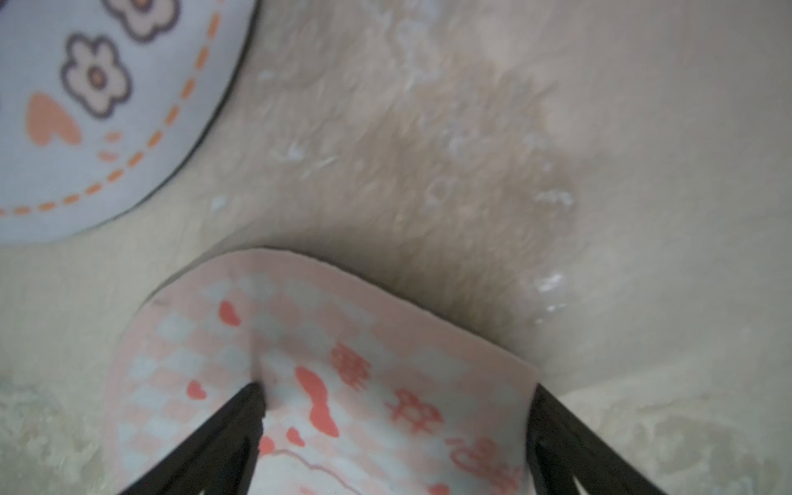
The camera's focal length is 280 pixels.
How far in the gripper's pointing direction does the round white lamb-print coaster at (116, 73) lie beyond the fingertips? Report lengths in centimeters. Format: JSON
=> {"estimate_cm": 1.4}
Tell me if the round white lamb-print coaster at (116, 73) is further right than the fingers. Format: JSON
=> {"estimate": false}
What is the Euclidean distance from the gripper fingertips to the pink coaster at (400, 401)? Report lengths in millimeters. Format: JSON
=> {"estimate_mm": 14}
